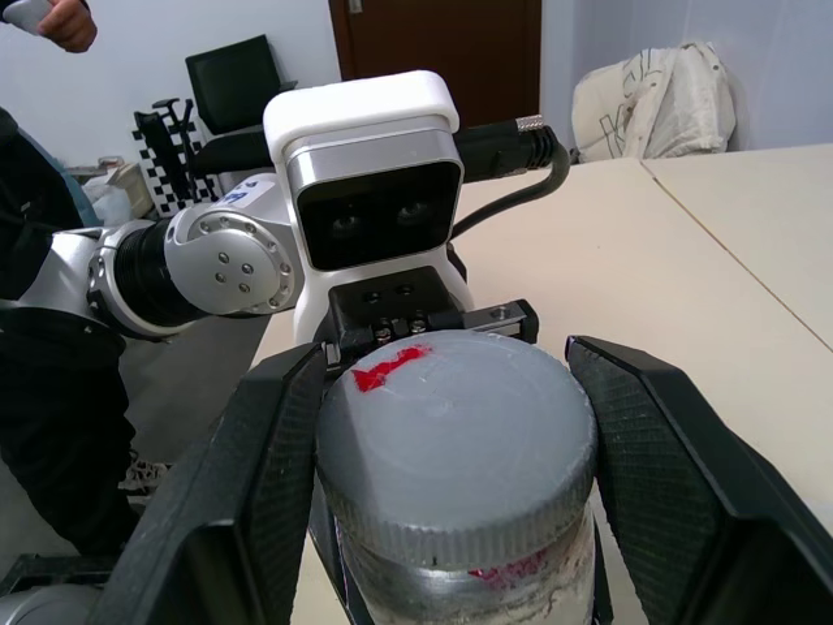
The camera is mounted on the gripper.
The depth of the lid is 8.1 centimetres.
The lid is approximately 4.4 centimetres in width.
